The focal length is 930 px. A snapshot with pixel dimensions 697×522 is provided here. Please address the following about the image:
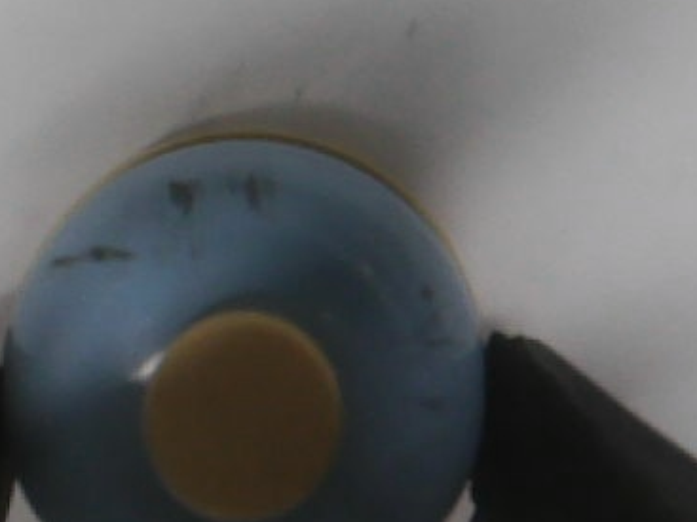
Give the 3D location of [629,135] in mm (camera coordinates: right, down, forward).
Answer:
(41, -19, 143)

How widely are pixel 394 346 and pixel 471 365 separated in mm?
12

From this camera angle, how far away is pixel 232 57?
135 millimetres

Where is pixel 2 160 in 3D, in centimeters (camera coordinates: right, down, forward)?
(-5.0, -1.5, 13.2)

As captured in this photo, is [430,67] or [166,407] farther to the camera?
[430,67]

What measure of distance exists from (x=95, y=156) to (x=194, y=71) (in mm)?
19

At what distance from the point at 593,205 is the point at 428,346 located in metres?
0.050

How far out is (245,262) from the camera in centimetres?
9.8

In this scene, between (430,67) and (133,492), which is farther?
(430,67)

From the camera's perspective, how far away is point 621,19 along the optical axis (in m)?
0.142

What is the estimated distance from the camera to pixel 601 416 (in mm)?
98

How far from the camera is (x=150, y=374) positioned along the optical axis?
0.311 feet

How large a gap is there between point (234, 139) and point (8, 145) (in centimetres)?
3.8

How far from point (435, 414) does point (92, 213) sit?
4.4 centimetres

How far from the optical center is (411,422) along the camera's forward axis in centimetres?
10.4

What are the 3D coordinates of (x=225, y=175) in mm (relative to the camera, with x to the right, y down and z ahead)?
(-14, -10, 103)

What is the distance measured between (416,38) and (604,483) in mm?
72

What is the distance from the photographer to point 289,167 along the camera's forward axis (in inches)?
4.19

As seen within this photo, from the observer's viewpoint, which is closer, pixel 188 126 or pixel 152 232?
pixel 152 232

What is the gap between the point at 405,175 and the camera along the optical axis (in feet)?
0.455

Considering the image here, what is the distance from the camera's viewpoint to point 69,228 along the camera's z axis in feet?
0.340
